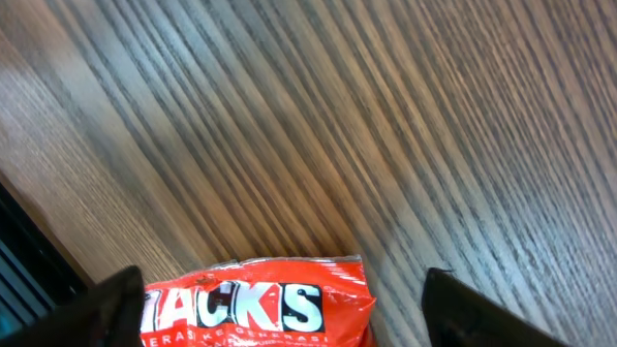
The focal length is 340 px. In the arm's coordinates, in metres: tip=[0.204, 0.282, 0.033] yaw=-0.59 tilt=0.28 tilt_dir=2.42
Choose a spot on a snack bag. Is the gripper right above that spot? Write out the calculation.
Snack bag: at (266, 300)
Spot straight below the gripper: (314, 206)
Offset right in the image ~ -0.010 m
Offset up in the image ~ -0.024 m
Image right, in the arm's axes = (cos(yaw), sin(yaw)) = (cos(-0.59), sin(-0.59)) = (0.831, -0.556)
Image up, in the arm's axes = (-sin(yaw), cos(yaw)) = (0.556, 0.831)
Move = offset right * image right + offset up * image up = -0.010 * (0.831, -0.556) + (-0.024) * (0.556, 0.831) = (-0.022, -0.014) m
New position = tip + move = (0.204, 0.282) + (-0.022, -0.014) = (0.182, 0.268) m
Length of the move = sqrt((-0.022)**2 + (-0.014)**2) = 0.026 m
Lined up (within 0.02 m)? 0.026 >= 0.02, so no
